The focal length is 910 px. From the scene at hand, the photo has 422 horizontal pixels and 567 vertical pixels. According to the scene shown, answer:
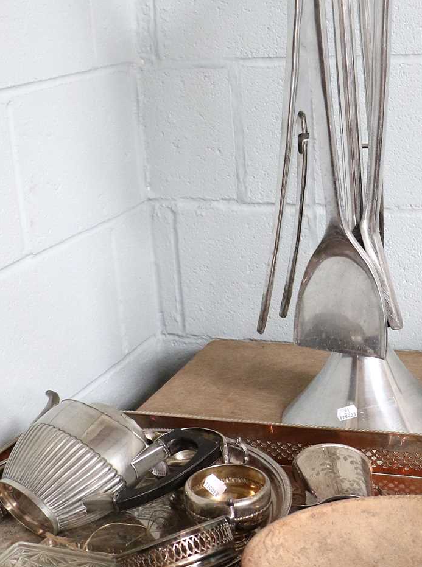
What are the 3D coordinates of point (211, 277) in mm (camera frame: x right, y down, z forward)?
(0, -7, 1114)

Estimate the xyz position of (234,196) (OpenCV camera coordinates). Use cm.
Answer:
(3, -10, 107)

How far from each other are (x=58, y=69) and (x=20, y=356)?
0.96ft

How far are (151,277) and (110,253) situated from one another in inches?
4.3

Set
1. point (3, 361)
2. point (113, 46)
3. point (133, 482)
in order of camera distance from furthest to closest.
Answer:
point (113, 46)
point (3, 361)
point (133, 482)

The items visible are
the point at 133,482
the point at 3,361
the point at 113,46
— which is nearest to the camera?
the point at 133,482

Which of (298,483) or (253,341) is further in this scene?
(253,341)

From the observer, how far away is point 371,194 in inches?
30.1

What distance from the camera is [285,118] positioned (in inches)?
30.9

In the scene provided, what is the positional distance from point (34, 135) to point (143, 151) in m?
0.24

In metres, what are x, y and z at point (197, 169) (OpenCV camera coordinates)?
(-0.02, -0.14, 1.08)

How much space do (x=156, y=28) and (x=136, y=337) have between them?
0.37m

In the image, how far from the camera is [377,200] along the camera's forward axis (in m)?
0.77

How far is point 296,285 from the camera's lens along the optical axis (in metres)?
1.06

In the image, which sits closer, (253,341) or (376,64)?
(376,64)

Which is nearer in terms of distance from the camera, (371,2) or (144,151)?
(371,2)

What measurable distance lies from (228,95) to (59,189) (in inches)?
9.4

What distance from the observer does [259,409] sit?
905 millimetres

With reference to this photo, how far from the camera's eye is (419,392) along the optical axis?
0.84 meters

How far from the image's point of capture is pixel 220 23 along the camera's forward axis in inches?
40.2

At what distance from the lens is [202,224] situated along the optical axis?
1.10 m

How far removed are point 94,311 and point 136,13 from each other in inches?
13.9

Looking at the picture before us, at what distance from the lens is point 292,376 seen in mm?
983
